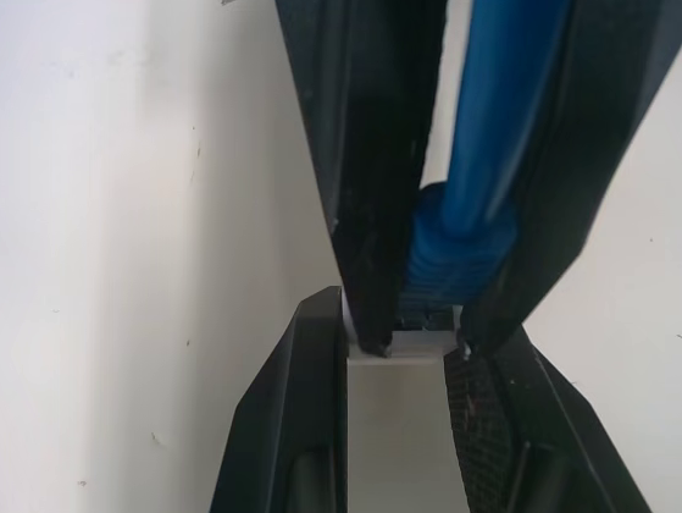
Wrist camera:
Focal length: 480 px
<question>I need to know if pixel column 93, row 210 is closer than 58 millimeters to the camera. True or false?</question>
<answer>false</answer>
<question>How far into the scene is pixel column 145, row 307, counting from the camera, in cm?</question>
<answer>Around 11.7 centimeters.</answer>
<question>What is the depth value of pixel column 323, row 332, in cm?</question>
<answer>It's roughly 7.4 centimeters from the lens.</answer>
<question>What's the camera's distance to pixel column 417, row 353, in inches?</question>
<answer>3.3 inches from the camera.</answer>
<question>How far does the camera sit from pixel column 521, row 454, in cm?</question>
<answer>The camera is 5.9 centimeters from pixel column 521, row 454.</answer>
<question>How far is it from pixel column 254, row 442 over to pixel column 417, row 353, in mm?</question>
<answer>Roughly 34 millimeters.</answer>
